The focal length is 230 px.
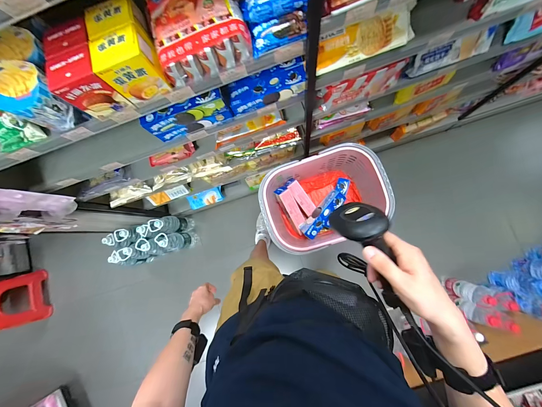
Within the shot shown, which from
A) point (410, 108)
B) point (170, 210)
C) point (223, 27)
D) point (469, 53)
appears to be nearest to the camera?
point (223, 27)

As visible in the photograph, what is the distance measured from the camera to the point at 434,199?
1.647 metres

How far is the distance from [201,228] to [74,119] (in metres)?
1.109

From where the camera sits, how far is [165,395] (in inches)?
14.85

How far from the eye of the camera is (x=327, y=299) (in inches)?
17.02

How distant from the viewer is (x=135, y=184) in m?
0.959

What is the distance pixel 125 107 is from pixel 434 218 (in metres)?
1.966

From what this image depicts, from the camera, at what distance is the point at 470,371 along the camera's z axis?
0.929 feet

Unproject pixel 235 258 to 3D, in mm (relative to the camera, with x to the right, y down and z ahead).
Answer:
(-252, 390, 1613)

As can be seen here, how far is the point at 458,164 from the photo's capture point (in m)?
1.484

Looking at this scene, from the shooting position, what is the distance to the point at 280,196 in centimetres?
86.0

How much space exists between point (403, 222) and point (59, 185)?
207.8 cm

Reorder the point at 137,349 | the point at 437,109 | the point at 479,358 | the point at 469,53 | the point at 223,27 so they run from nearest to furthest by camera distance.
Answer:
the point at 479,358 < the point at 223,27 < the point at 469,53 < the point at 437,109 < the point at 137,349

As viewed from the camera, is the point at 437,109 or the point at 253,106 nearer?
the point at 253,106

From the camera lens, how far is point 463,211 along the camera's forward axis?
1.528m

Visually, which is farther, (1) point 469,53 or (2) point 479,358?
(1) point 469,53

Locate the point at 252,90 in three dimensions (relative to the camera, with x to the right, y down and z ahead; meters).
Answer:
(-0.047, -0.291, 0.587)

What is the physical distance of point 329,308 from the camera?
1.344 ft

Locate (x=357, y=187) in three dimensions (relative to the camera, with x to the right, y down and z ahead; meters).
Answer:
(0.354, -0.068, 0.939)

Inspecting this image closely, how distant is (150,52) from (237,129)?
1.174 feet

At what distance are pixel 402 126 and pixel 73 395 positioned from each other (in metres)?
2.667

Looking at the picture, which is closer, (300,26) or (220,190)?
(300,26)

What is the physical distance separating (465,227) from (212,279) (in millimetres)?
1768
